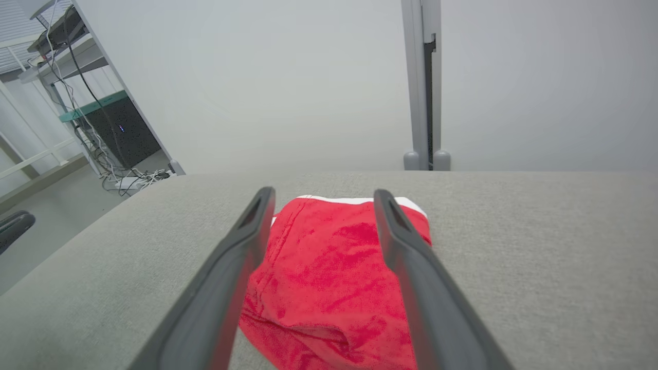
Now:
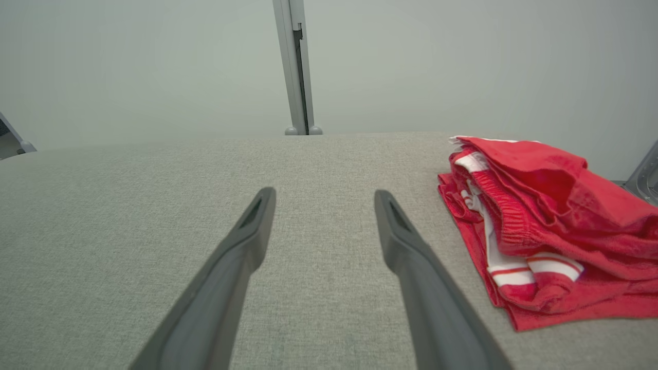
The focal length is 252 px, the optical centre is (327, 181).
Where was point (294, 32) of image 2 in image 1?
[425, 44]
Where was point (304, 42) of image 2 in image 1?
[437, 55]
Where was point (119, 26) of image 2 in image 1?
[249, 60]
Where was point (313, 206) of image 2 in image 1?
[503, 309]
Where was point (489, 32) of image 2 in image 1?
out of view
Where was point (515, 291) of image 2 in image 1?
out of view
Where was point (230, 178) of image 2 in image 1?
hidden
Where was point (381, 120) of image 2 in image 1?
[535, 143]
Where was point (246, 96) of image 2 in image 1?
[364, 119]
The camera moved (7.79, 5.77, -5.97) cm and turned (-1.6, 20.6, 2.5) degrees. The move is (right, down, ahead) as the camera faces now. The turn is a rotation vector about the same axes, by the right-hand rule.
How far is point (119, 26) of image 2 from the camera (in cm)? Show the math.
Match in image 1: (249, 60)
Lens distortion: too large to triangulate
Estimated depth ~ 61.2 cm
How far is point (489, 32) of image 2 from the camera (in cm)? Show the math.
Match in image 1: out of view, so can't triangulate
Estimated depth ~ 55.6 cm
